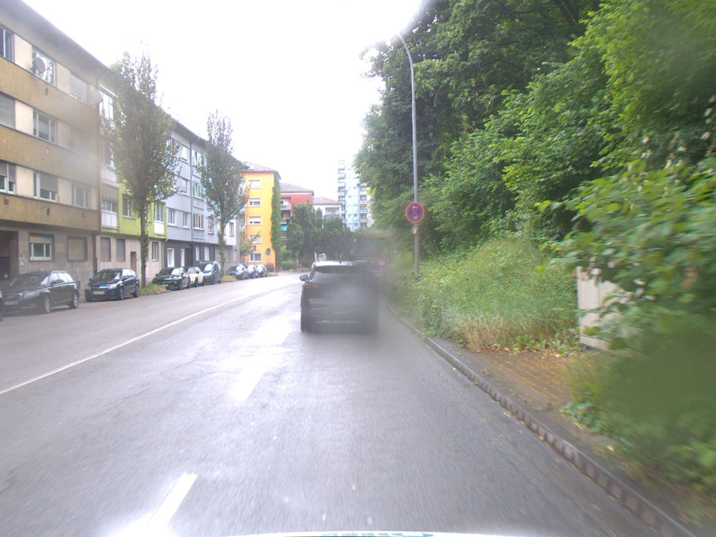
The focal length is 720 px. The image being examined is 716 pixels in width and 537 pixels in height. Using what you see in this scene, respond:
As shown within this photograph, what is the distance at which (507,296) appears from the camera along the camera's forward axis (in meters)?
14.6

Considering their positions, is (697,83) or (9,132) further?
(9,132)

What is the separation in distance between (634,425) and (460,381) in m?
5.06

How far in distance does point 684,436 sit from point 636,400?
428 millimetres

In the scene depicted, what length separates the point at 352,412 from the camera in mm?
7813

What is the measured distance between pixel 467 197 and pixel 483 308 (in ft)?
43.6

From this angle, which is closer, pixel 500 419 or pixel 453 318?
pixel 500 419

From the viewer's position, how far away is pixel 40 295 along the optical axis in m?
25.0

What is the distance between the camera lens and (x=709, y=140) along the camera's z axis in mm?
11782

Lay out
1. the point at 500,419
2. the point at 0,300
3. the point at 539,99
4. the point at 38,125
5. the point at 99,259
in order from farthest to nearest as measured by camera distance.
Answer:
the point at 99,259
the point at 38,125
the point at 0,300
the point at 539,99
the point at 500,419

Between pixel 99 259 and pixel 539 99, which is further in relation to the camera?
pixel 99 259

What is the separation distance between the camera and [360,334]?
1597 centimetres

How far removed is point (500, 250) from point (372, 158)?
1760cm

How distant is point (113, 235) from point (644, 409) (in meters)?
45.6

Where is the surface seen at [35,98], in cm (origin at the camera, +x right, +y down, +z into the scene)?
(-1581, -794, 3499)

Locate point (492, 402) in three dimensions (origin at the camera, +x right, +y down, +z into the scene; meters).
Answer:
(1.54, 1.45, 8.29)

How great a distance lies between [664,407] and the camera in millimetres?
4940

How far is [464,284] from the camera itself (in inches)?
690

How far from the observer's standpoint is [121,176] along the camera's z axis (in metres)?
40.2

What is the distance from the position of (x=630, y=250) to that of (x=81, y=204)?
40.8 meters

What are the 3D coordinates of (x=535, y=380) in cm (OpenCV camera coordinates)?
(221, 133, 910)

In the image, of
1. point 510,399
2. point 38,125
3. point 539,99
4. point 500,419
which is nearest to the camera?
point 500,419

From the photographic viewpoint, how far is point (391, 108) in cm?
3603
